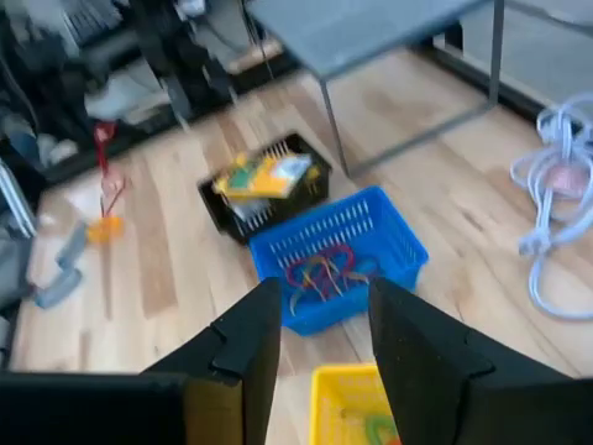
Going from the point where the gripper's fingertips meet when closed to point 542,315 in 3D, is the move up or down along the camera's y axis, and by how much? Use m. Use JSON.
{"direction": "down", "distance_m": 0.063}

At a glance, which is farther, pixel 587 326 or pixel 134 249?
pixel 134 249

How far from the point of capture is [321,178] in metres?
0.48

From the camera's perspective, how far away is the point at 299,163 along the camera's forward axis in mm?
485

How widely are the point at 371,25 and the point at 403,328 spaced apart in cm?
46.9

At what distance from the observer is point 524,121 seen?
1.678ft

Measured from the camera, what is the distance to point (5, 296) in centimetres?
57.4

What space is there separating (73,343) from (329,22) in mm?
515

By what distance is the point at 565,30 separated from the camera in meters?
2.04

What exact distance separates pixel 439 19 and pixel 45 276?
632 millimetres

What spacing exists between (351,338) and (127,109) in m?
0.73

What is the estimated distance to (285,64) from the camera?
30.40 inches

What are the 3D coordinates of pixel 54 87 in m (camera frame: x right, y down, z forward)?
(-0.286, -0.160, 0.466)

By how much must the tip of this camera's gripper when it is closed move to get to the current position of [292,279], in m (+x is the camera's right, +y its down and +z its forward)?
(-0.013, 0.045, 0.335)

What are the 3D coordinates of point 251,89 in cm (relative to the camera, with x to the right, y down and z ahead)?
(-8.8, -25.7, 77.5)

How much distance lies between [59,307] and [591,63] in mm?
2267

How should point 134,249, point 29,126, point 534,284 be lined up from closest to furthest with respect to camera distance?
point 534,284 → point 29,126 → point 134,249

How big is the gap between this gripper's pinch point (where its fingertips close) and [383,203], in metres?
0.33

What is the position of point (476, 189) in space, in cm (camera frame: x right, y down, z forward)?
(20.7, -3.8, 46.5)

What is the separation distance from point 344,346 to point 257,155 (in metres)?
0.28

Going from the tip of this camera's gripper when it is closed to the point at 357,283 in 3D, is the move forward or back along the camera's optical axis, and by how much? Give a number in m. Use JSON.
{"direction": "forward", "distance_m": 0.313}

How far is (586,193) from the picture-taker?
0.39 m

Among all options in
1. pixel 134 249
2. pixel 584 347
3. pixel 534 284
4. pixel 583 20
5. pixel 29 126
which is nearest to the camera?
pixel 584 347

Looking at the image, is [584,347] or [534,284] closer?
[584,347]

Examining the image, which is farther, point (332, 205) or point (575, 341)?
point (332, 205)

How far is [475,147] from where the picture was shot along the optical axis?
0.51 meters

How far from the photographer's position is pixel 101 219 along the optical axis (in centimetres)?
63.8
